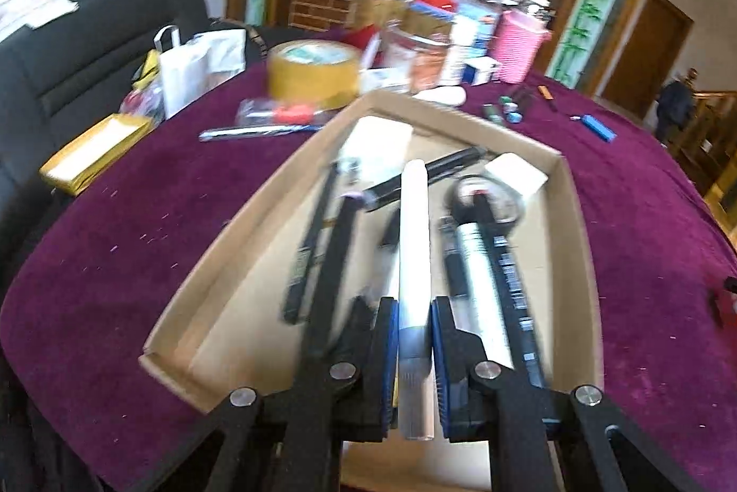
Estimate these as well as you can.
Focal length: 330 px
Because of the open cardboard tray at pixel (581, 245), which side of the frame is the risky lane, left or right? right
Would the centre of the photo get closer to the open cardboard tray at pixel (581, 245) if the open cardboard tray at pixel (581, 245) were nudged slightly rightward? no
